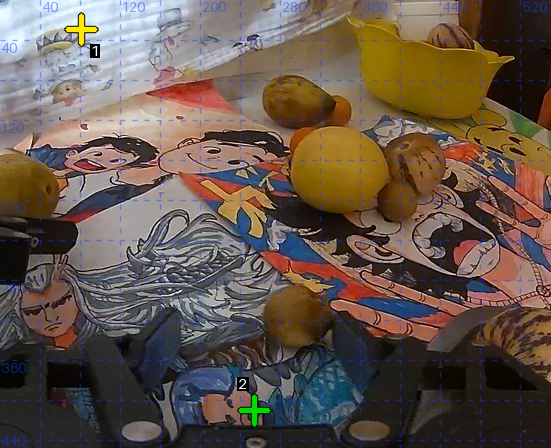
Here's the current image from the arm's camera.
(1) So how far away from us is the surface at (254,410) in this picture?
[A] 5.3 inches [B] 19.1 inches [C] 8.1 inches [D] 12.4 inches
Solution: A
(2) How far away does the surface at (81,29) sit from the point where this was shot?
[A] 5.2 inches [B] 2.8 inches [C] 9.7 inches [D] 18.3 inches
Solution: C
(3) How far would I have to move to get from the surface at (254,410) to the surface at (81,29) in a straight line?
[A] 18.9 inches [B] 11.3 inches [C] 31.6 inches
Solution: B
